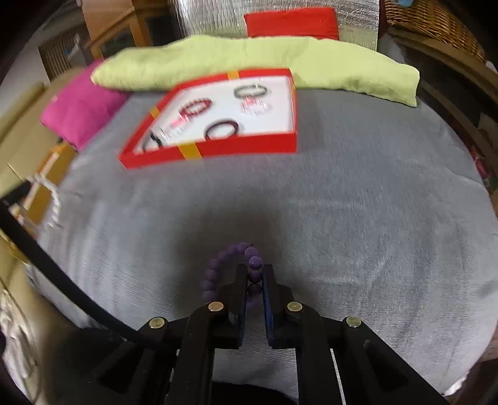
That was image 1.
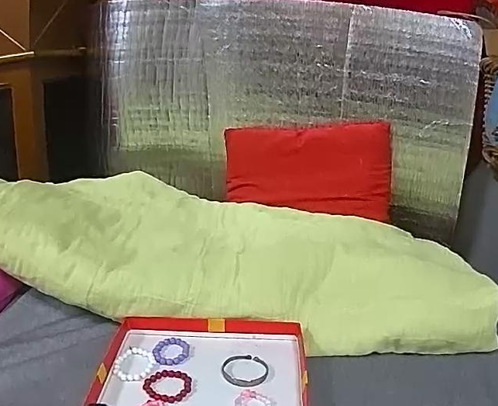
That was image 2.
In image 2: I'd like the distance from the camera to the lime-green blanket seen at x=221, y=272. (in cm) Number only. 71.1
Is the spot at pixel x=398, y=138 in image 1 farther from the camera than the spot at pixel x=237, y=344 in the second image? No.
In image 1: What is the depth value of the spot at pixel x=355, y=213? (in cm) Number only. 16.0
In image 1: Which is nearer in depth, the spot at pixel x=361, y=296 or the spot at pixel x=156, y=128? spot at pixel x=361, y=296
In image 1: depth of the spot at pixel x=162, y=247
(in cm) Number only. 17.0
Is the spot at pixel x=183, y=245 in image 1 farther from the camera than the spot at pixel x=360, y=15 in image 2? No.
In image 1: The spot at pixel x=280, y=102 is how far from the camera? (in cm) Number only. 26.7
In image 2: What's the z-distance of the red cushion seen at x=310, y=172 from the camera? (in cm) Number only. 113.9
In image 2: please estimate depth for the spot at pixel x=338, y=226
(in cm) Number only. 92.0
